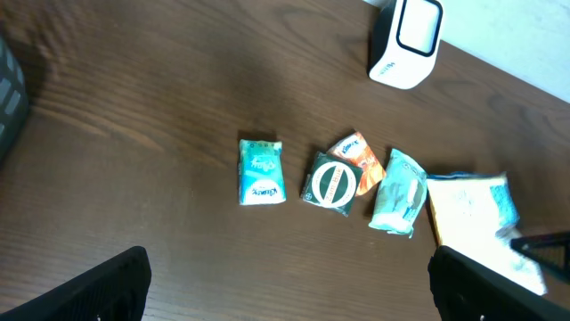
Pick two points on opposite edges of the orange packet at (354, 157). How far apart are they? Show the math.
True span ≈ 7.4 cm
Edges: (343, 140), (372, 186)
Span in the image = √((372 - 343)² + (186 - 140)²) = 54 px
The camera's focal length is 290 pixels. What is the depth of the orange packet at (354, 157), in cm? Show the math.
Depth = focal length · true span / span in the image = 290 · 7.4 / 54 = 39.7 cm
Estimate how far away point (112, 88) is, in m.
0.327
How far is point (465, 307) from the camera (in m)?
0.079
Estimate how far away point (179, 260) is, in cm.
31.3
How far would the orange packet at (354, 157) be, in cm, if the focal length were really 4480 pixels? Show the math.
Depth = focal length · true span / span in the image = 4480 · 7.4 / 54 = 613.9 cm
